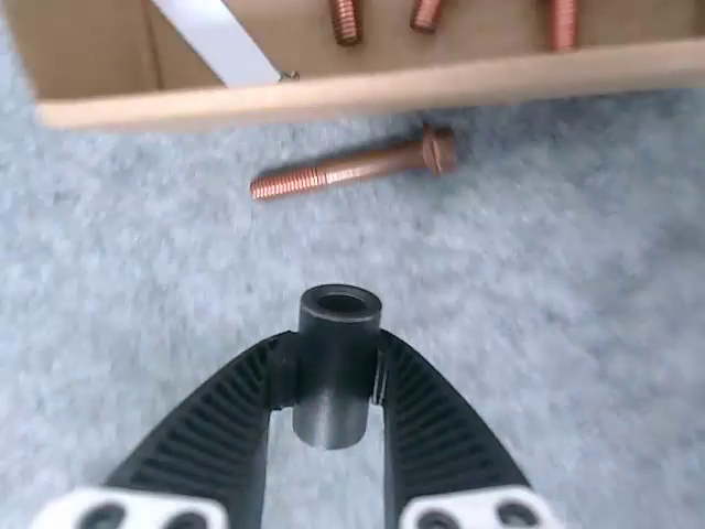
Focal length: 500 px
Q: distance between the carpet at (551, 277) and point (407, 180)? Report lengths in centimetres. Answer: 6.5 cm.
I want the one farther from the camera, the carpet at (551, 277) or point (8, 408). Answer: Point (8, 408).
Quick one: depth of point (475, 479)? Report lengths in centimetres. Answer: 8.3 cm.
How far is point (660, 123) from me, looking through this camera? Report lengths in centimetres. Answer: 16.8 cm.
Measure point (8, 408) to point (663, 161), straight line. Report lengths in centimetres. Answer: 29.0 cm.
